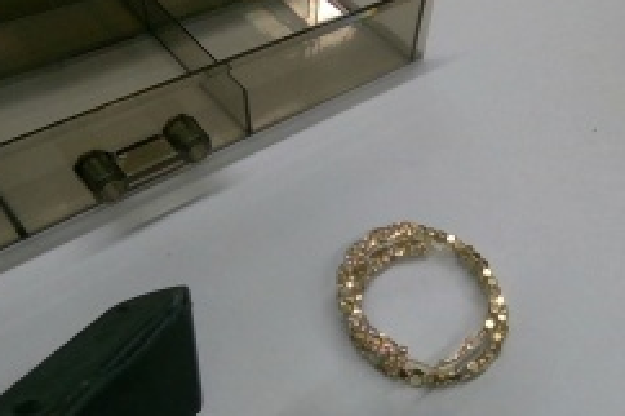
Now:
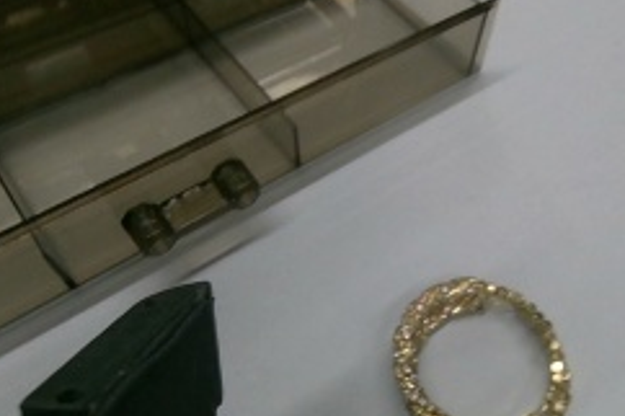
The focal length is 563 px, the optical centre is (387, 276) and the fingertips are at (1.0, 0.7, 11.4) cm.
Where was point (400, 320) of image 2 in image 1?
[344, 258]
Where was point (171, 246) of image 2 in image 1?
[124, 194]
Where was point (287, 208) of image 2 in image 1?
[238, 169]
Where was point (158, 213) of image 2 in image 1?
[110, 159]
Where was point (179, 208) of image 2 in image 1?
[131, 156]
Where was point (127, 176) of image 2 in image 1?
[76, 120]
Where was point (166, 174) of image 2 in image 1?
[117, 123]
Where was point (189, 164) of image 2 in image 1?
[140, 115]
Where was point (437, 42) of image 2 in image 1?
[380, 29]
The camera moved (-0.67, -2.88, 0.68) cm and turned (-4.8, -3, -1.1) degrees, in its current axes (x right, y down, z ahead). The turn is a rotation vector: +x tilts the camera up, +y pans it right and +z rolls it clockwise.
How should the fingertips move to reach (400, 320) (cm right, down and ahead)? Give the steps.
Match in image 1: (344, 258)
Lens distortion: small
Corrected for the turn = (344, 258) rotated by (4.8, 3, 1.1) degrees = (374, 210)
Parallax in y = 210 - 320 = -110 px
Pixels from centre = 210 - 276 = -66 px
Depth = (focal length * move down - pixels from centre * move ahead) / parallax = (563 * (-2.88) - (-66) * 0.68) / (-110) = (-1621.44 - (-44.88)) / (-110) = -1576.56 / (-110) = 14.3 cm
Right of the camera = (x - centre x) * depth / focal length = (400 - 387) * 14.3 / 563 = 0.3 cm
Down from the camera = (y - centre y) * depth / focal length = (320 - 276) * 14.3 / 563 = 1.1 cm
From the fingertips = (right, down, depth) - fingertips = (0.3, 1.1, 14.3) - (1.0, 0.7, 11.4) = (-0.7, 0.4, 2.9) cm
Between the fingers? no
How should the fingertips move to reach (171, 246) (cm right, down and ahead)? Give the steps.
Match in image 1: (124, 194)
Lens distortion: small
Corrected for the turn = (124, 194) rotated by (4.8, 3, 1.1) degrees = (157, 143)
Parallax in y = 143 - 246 = -103 px
Pixels from centre = 143 - 276 = -133 px
Depth = (focal length * move down - pixels from centre * move ahead) / parallax = (563 * (-2.88) - (-133) * 0.68) / (-103) = (-1621.44 - (-90.44)) / (-103) = -1531 / (-103) = 14.9 cm
Right of the camera = (x - centre x) * depth / focal length = (171 - 387) * 14.9 / 563 = -5.7 cm
Down from the camera = (y - centre y) * depth / focal length = (246 - 276) * 14.9 / 563 = -0.8 cm
From the fingertips = (right, down, depth) - fingertips = (-5.7, -0.8, 14.9) - (1.0, 0.7, 11.4) = (-6.7, -1.5, 3.5) cm
Between the fingers? no
